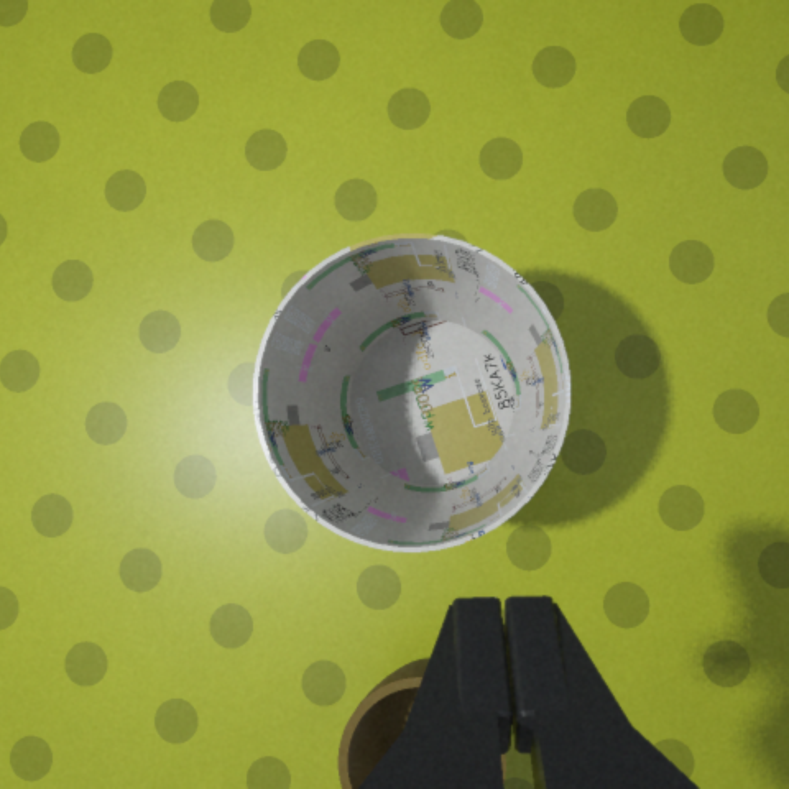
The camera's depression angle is 82°.
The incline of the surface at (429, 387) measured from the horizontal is 0°.
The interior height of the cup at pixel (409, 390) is 8.3 centimetres.
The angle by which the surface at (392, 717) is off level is 0°.
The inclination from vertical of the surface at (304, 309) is 1°.
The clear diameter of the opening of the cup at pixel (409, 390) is 9.1 centimetres.
